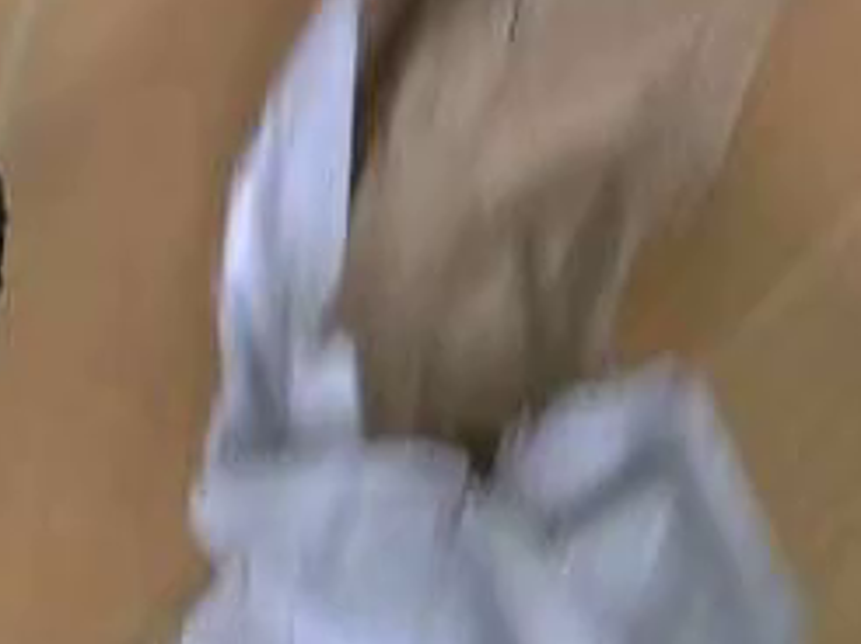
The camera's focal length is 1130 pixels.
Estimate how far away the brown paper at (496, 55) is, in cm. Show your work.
Real size ≈ 9.0 cm
Opposite edges: (371, 0), (724, 155)
Apparent size = √((724 − 371)² + (155 − 0)²) = 386 px
Distance from the camera = focal length × real size / apparent size = 1130 × 9.0 / 386 = 26.3 cm
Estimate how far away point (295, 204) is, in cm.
23.8
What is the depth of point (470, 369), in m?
0.250
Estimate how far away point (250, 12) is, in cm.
31.1
